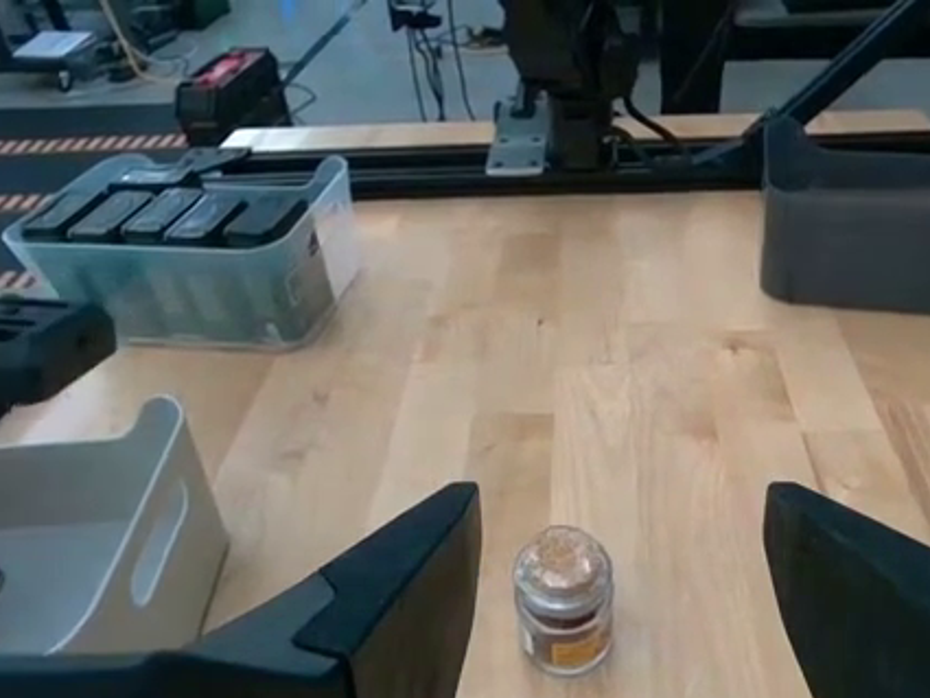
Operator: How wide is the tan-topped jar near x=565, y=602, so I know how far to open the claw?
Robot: 37 millimeters
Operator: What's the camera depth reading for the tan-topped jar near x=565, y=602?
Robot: 266 millimeters
